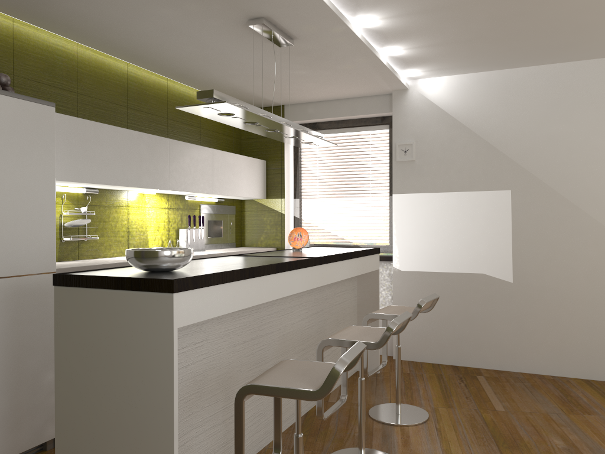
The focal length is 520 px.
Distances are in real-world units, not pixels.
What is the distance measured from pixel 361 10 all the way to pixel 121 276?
2.34 meters

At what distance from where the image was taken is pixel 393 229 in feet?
17.1

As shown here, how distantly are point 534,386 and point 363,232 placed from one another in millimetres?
2219

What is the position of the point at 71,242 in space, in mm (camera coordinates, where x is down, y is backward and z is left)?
(111, -3849, 1695)

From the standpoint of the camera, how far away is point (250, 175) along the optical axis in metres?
5.58

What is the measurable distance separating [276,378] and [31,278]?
1.76 metres

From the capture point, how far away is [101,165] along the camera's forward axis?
367cm

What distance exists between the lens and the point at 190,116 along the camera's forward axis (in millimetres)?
5167

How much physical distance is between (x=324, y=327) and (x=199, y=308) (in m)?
1.99

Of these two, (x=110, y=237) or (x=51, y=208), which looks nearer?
(x=51, y=208)

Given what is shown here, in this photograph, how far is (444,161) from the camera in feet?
16.4

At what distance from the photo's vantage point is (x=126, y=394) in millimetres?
2159

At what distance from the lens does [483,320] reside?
4.87 meters

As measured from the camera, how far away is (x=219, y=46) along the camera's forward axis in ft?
12.8

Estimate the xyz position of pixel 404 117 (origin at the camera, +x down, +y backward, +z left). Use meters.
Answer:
(-1.08, -5.16, -1.00)

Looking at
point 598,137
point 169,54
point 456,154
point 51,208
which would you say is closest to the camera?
point 51,208

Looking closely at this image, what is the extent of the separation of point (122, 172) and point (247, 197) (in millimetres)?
1883

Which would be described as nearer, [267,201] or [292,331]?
[292,331]

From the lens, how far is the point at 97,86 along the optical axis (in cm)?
408

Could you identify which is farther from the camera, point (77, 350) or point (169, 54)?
point (169, 54)

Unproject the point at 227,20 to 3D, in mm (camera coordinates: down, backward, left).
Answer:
(-1334, -3393, 484)

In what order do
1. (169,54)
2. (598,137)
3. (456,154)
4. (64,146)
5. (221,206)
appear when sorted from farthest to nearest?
(221,206) → (456,154) → (598,137) → (169,54) → (64,146)

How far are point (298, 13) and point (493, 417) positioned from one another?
9.87 feet
